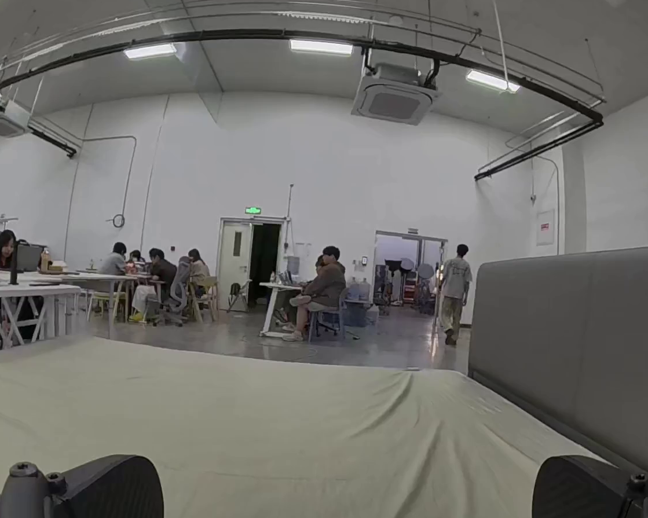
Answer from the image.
Input: Is the spot at (371, 94) less than 6 m out from the lens? Write 1 for yes and 0 for no.
Output: 1
Input: Are the camera and the spot at (562, 113) separated by more than 3 m? Write 1 for yes and 0 for no.
Output: 1
Input: Say how far the spot at (562, 113) is from the spot at (371, 94).
Output: The straight-line distance between the spot at (562, 113) and the spot at (371, 94) is 4.99 m.
Input: How far away does the spot at (336, 516) sit from the point where this was shot?
Output: The distance between the lens and the spot at (336, 516) is 0.40 m.
Input: How far is the spot at (171, 157) from me, looking through this camera?
Output: In camera coordinates, the spot at (171, 157) has a depth of 7.22 m.
Input: Would you say the spot at (285, 260) is behind the spot at (401, 73), depth-wise, from the camera's view? Write 1 for yes and 0 for no.
Output: 1
Input: what depth is the spot at (326, 201) at
Output: The depth of the spot at (326, 201) is 7.32 m.
Input: how far away is the spot at (401, 73) from the spot at (326, 201)
Output: The estimated distance from the spot at (401, 73) to the spot at (326, 201) is 3.90 m.
